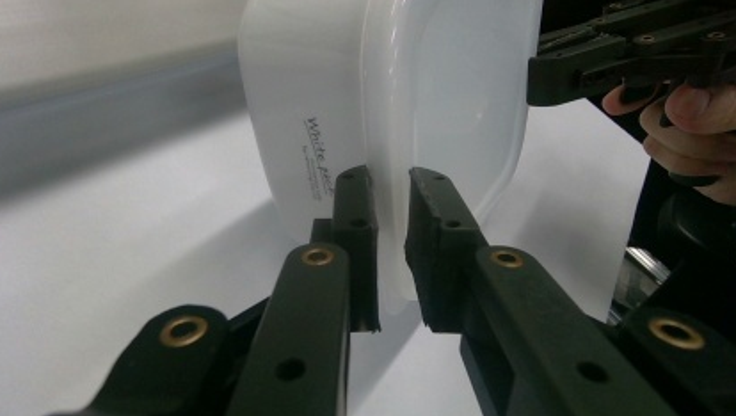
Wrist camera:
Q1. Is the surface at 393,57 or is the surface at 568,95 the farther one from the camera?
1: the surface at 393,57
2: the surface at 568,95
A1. 2

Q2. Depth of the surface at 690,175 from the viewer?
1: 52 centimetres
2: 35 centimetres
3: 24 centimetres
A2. 3

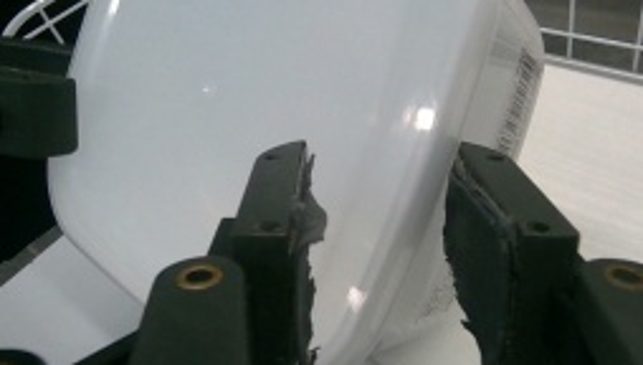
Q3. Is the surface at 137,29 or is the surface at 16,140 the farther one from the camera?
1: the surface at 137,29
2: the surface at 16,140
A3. 1

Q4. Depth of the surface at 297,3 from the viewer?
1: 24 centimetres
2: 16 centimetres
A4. 2

